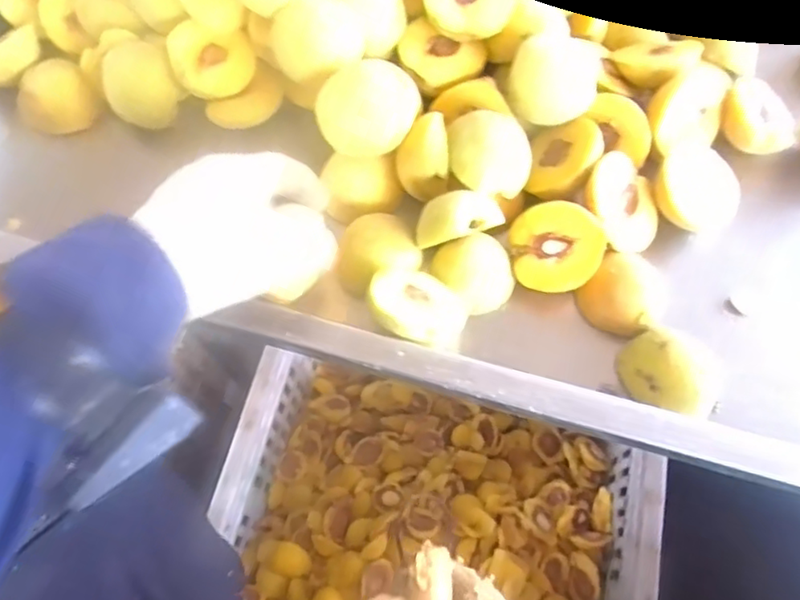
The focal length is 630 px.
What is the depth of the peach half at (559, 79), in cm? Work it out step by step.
Edge pixels: (506, 81), (597, 81)
True span ≈ 6.8 cm
Span in pixels = 597 - 506 = 91 px
Distance = focal length · true span / span in pixels = 630 · 6.8 / 91 = 47.1 cm
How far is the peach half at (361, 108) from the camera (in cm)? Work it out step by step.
Edge pixels: (314, 106), (422, 106)
True span ≈ 7.7 cm
Span in pixels = 422 - 314 = 108 px
Distance = focal length · true span / span in pixels = 630 · 7.7 / 108 = 44.9 cm
